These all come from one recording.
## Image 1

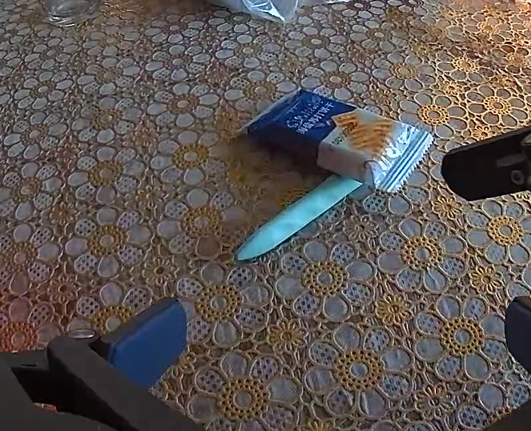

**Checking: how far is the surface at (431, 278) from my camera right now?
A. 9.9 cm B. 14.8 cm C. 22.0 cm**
C

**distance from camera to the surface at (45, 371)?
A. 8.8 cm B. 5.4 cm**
A

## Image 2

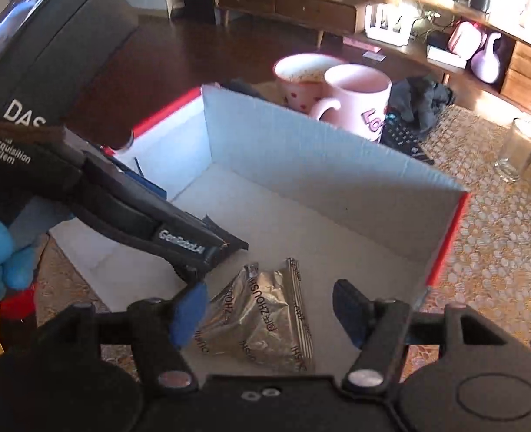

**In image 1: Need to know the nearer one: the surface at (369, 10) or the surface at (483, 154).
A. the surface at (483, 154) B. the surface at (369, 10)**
A

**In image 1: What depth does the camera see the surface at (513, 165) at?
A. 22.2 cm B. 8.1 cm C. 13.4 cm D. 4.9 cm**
C

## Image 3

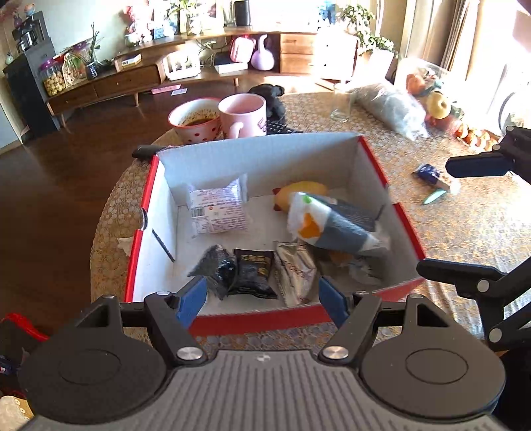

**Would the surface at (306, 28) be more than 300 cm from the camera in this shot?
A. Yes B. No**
B

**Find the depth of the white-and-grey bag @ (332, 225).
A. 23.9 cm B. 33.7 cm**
A

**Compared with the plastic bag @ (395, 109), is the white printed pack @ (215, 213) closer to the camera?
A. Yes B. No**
A

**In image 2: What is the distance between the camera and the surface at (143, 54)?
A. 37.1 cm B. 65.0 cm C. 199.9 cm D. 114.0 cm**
C

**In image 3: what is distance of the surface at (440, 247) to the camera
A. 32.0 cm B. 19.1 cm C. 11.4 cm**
A

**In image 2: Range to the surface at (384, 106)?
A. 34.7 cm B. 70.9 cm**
A

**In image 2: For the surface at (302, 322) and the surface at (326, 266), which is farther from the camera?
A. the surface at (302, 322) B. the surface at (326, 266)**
B

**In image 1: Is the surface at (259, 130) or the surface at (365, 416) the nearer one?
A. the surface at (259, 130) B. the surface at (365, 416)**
B

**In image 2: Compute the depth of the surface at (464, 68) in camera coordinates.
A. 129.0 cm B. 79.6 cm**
A

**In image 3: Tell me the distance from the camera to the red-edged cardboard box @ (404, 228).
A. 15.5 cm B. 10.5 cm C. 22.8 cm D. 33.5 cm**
C

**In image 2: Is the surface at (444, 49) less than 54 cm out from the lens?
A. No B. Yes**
A

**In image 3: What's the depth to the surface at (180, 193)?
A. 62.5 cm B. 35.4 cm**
B

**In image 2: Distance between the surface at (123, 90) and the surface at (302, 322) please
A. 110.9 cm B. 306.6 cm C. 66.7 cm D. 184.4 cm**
D

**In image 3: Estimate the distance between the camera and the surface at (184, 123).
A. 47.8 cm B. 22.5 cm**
A

